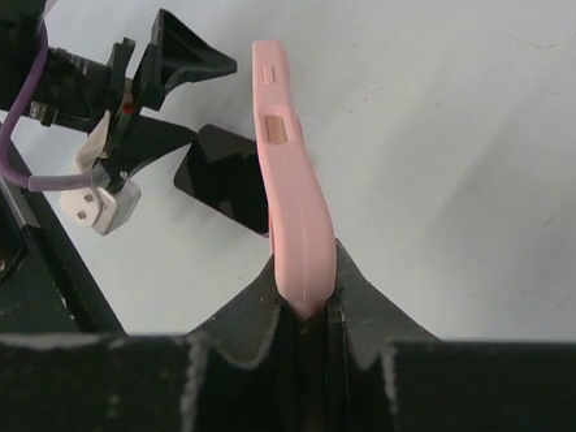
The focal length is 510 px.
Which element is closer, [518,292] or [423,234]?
[518,292]

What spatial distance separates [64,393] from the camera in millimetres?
34

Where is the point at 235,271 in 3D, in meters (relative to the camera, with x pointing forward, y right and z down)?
(0.435, -0.043, 0.046)

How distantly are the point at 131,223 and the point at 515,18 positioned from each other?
401 mm

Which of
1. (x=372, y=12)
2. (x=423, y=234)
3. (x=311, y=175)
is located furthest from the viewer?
(x=372, y=12)

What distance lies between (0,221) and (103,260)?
0.216 m

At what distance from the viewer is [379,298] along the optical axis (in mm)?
97

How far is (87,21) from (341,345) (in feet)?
2.558

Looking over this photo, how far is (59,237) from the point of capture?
0.611 metres

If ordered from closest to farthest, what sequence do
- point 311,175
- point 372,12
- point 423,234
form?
point 311,175 < point 423,234 < point 372,12

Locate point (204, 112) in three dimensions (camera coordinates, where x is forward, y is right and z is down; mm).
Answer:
(522, -85, -106)

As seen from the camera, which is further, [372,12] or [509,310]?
[372,12]

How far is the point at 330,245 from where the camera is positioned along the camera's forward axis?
10.4 centimetres

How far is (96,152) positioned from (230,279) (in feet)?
0.489

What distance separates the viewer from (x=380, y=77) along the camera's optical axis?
1.352 ft

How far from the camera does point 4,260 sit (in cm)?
62.6

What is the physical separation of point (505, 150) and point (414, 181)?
66mm

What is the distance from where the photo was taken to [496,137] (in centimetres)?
34.2

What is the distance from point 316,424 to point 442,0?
38.5 centimetres

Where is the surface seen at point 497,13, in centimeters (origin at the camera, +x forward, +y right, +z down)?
(36.9, 15.9, -15.4)

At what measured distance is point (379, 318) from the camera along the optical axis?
8.7 centimetres

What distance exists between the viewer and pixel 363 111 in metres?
0.411

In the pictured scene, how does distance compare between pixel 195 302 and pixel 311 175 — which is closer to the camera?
pixel 311 175
